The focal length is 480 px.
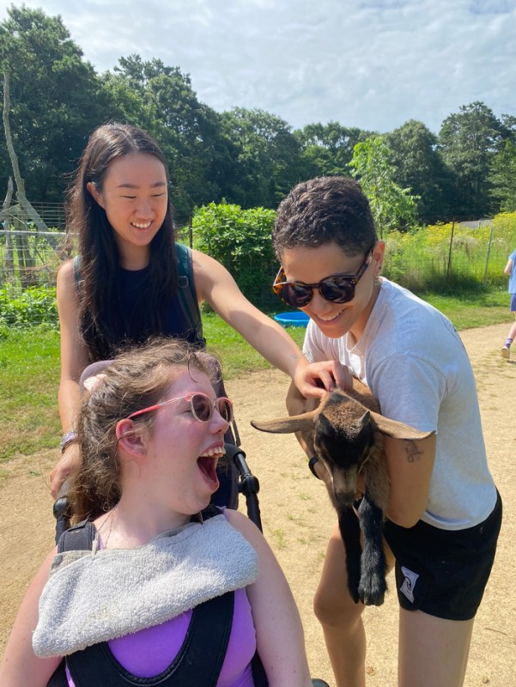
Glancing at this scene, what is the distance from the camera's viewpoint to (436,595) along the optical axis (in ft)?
5.93

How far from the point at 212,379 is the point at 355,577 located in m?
1.02

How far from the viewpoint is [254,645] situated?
147 centimetres

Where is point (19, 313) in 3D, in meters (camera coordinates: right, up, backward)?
(-4.69, 0.58, -9.52)

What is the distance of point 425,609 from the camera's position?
183 centimetres

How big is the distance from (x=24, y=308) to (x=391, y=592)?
28.5 ft

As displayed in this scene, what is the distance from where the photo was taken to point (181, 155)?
47031 mm

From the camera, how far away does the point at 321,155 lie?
6259 centimetres

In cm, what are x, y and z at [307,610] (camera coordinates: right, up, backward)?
(32, -171, -311)

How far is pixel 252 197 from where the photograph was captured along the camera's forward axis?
163ft

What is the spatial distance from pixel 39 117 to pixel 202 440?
41.9 meters

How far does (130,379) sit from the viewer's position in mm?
1746

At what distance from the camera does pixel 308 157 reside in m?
60.8

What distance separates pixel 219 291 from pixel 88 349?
2.25 ft

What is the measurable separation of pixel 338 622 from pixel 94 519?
4.10 ft

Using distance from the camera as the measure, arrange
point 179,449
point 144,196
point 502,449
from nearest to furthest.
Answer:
point 179,449, point 144,196, point 502,449

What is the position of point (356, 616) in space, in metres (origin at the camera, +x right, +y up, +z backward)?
(0.46, -1.26, -2.25)

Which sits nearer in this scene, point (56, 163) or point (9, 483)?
point (9, 483)

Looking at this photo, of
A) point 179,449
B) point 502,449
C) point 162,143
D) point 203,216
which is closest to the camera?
point 179,449

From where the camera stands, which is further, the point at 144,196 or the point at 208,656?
the point at 144,196

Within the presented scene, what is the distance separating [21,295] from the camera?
999 cm

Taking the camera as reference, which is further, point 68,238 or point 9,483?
point 9,483

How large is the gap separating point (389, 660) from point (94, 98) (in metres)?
43.9
